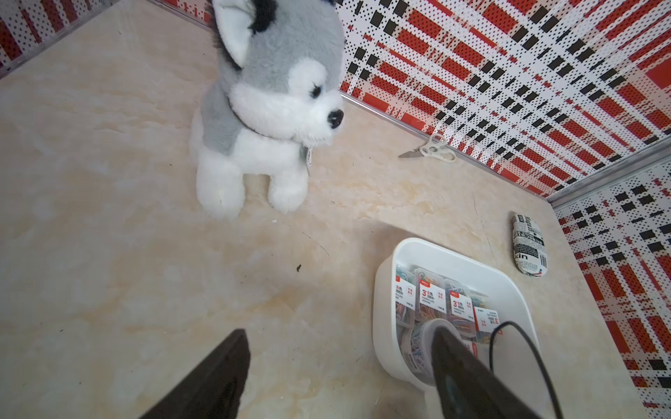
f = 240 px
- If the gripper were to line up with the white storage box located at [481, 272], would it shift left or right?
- For the white storage box located at [481, 272], it's right.
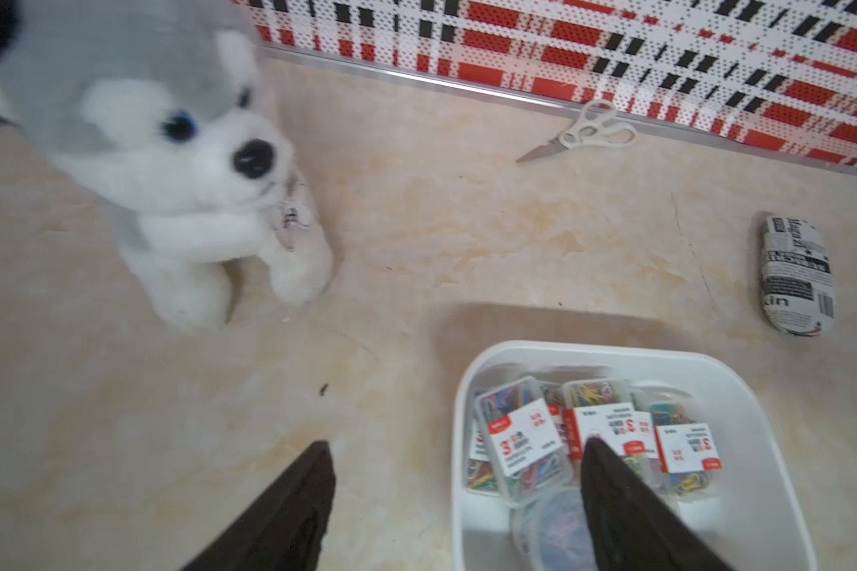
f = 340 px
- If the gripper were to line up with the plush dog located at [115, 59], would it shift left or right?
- For the plush dog located at [115, 59], it's left.
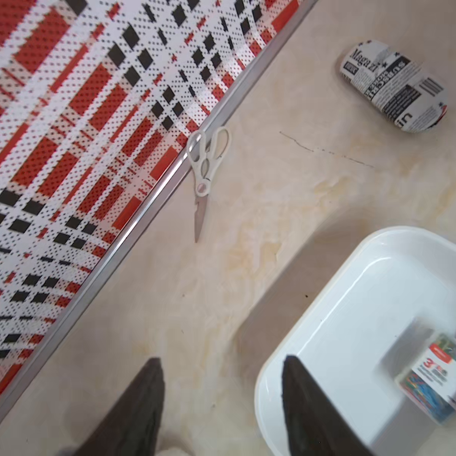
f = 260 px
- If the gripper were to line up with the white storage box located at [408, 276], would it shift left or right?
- For the white storage box located at [408, 276], it's right.
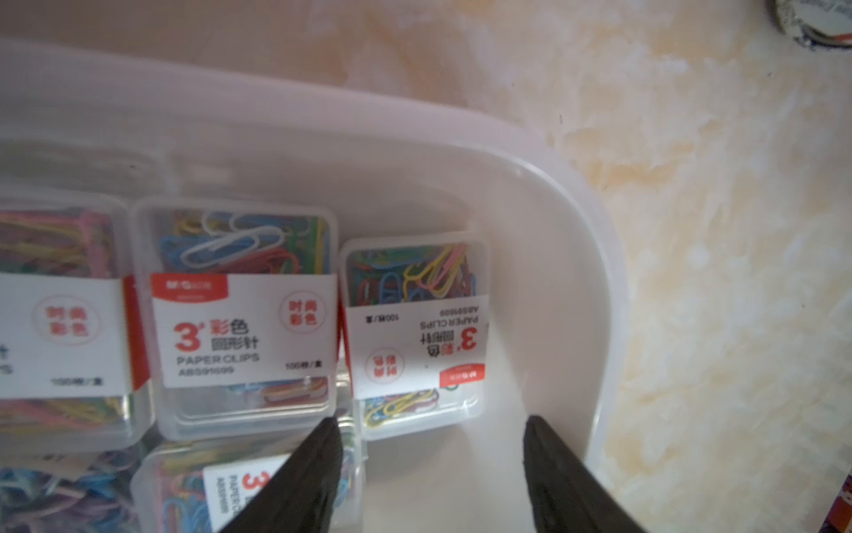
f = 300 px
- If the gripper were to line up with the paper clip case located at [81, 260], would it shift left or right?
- For the paper clip case located at [81, 260], it's left.
